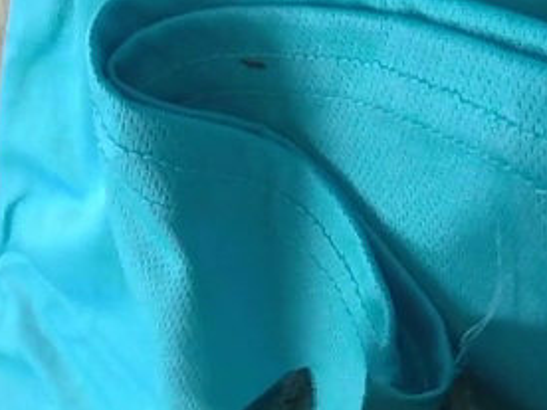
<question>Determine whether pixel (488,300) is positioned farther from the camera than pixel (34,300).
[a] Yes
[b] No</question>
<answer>b</answer>
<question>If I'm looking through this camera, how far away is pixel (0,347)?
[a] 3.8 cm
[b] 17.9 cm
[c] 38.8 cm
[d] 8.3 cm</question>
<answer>c</answer>
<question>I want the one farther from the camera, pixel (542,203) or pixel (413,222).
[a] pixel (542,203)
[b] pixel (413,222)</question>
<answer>b</answer>
